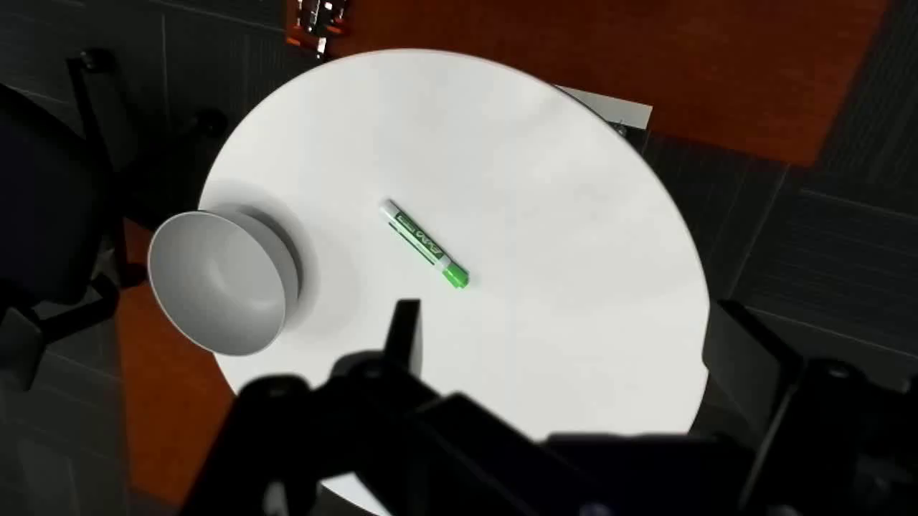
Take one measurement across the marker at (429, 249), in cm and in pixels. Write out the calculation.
Real span ≈ 12.0 cm
Opposite edges: (383, 205), (467, 285)
Span in pixels = sqrt((467 - 383)^2 + (285 - 205)^2) = 116 px
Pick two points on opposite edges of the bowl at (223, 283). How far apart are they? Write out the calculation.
Real span ≈ 17.9 cm
Opposite edges: (150, 283), (298, 283)
Span in pixels = 298 - 150 = 148 px
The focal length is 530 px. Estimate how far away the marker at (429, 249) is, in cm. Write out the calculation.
Distance = focal length * real span / span in pixels = 530 * 12.0 / 116 = 54.8 cm
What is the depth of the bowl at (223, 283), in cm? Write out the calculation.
Distance = focal length * real span / span in pixels = 530 * 17.9 / 148 = 64.1 cm
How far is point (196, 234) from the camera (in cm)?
62.1
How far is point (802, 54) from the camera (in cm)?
107.5
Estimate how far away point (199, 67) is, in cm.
148.3
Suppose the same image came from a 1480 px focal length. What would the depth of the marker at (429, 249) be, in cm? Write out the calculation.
Distance = focal length * real span / span in pixels = 1480 * 12.0 / 116 = 153.1 cm
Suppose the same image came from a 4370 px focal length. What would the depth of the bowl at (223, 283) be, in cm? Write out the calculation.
Distance = focal length * real span / span in pixels = 4370 * 17.9 / 148 = 528.5 cm
